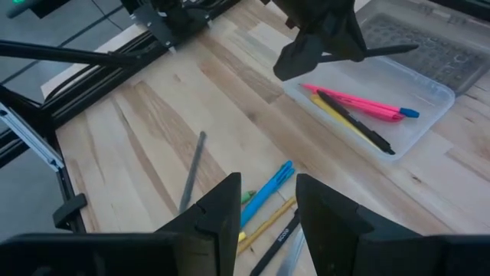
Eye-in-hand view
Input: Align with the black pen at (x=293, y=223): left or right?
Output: Right.
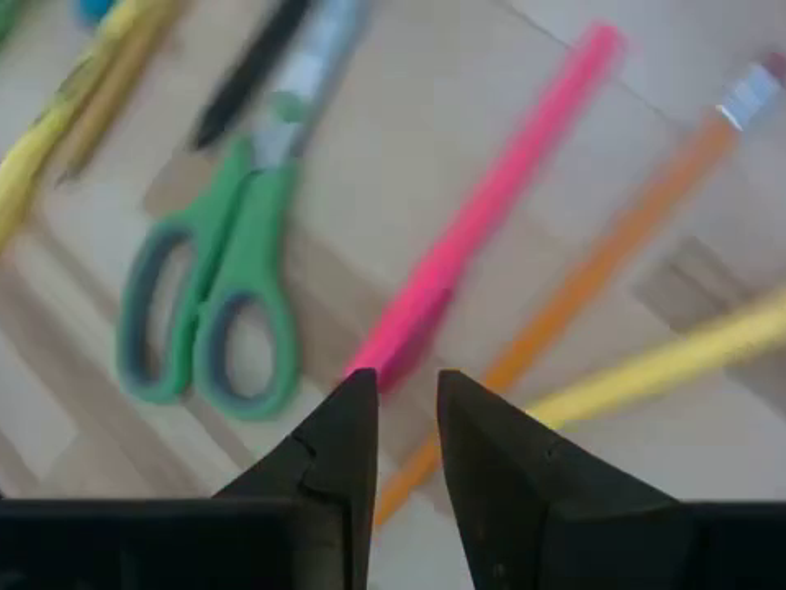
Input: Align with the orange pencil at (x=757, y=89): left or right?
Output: Right.
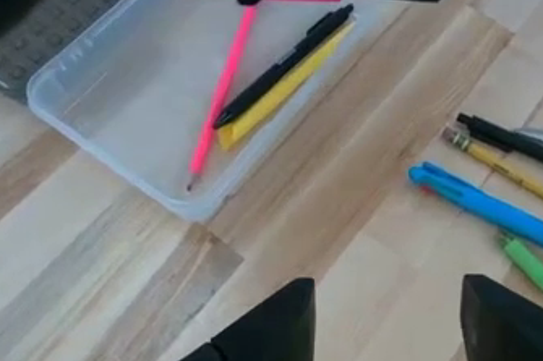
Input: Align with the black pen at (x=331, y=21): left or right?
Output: Left.
